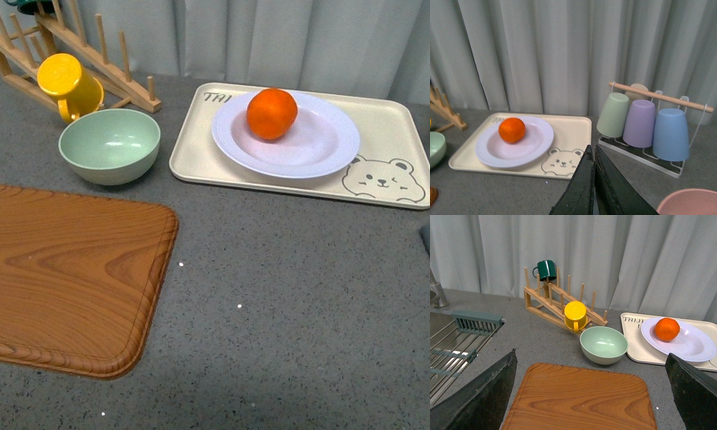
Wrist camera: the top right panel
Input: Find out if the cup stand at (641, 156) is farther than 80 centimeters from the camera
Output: no
